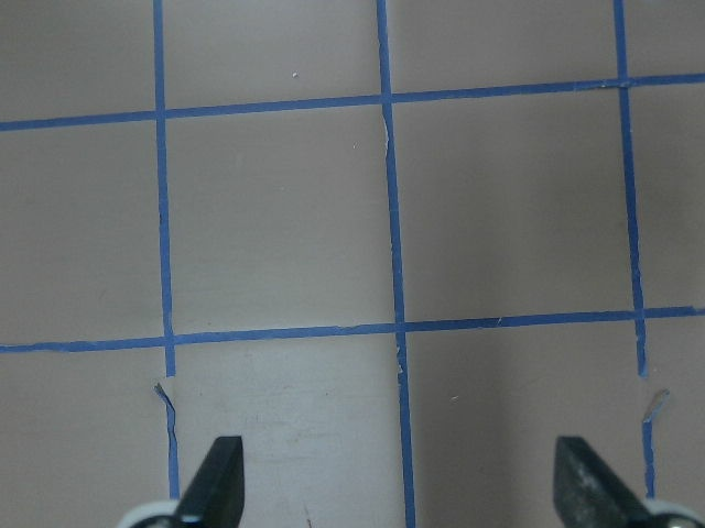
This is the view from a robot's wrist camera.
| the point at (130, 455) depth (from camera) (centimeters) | 53.1 |
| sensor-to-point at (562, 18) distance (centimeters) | 53.0 |
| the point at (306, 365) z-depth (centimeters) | 52.8 |
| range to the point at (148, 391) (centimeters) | 53.3 |
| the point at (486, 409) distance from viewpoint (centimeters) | 52.0 |
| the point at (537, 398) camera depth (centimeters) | 51.8 |
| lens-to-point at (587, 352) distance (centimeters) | 51.8 |
